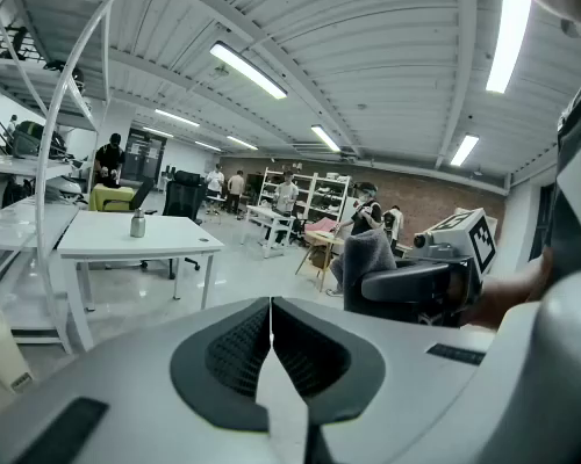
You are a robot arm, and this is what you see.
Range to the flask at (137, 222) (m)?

0.67 meters

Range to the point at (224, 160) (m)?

6.15 meters

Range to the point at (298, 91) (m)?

2.09 meters

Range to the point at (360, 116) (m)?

2.78 meters

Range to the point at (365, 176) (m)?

4.52 meters

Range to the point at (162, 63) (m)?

1.67 meters

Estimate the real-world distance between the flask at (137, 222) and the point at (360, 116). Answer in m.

3.62 meters

